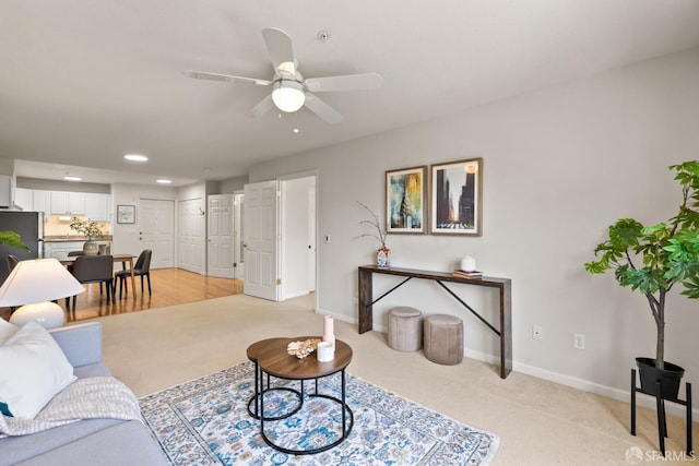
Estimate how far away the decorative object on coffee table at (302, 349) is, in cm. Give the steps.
Edges: (287, 346), (321, 341)
True size ≈ 22.7 cm
Size in pixels = √((321 - 287)² + (346 - 341)²) = 34 px
Focal length ≈ 310 px
Depth = focal length · true size / size in pixels = 310 · 22.7 / 34 = 207.0 cm
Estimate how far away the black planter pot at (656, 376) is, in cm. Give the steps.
Edges: (635, 359), (684, 373)
True size ≈ 29.1 cm
Size in pixels = √((684 - 635)² + (373 - 359)²) = 51 px
Depth = focal length · true size / size in pixels = 310 · 29.1 / 51 = 176.9 cm
